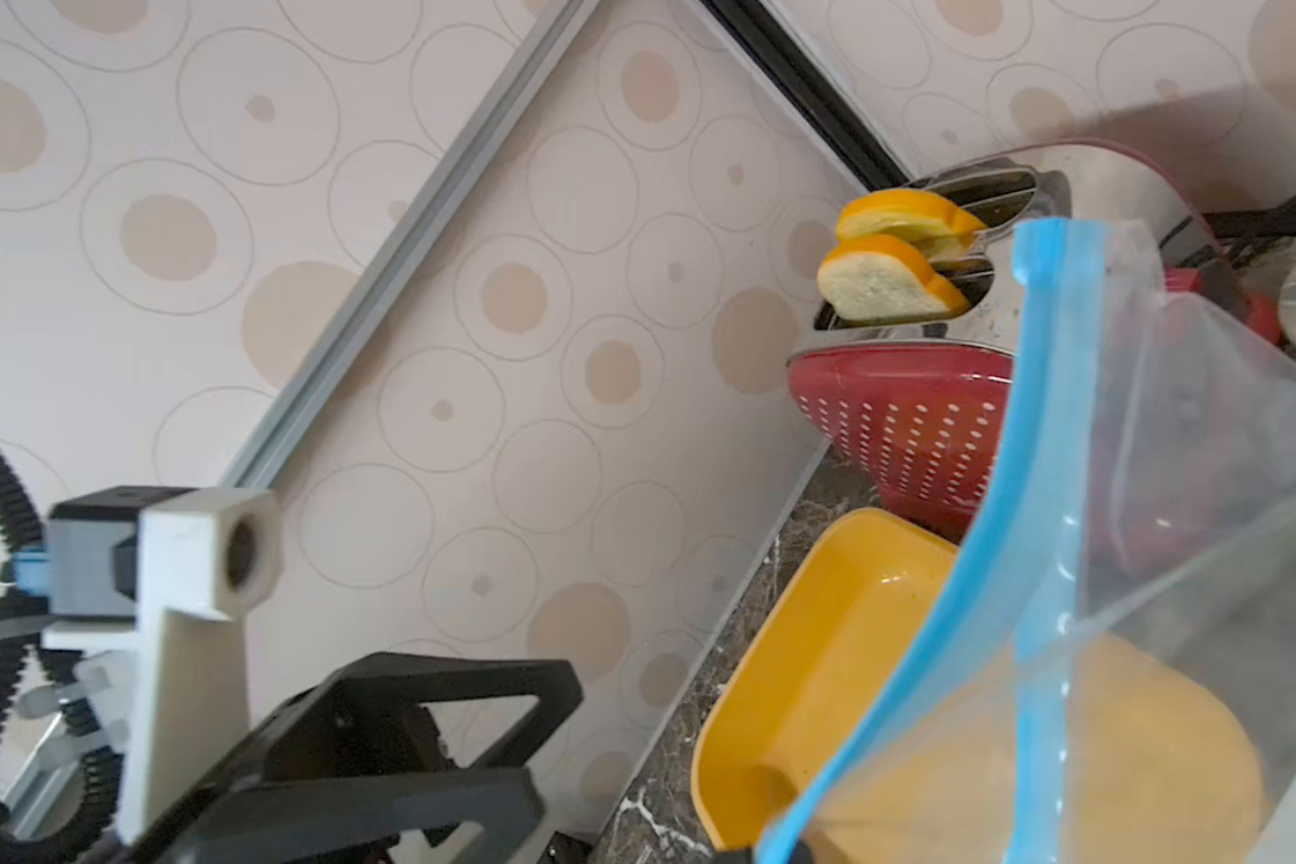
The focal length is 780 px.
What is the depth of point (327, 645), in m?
0.672
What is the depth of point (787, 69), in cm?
75.7
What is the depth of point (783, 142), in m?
0.800
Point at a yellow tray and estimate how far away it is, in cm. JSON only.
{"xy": [843, 626], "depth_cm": 63.2}
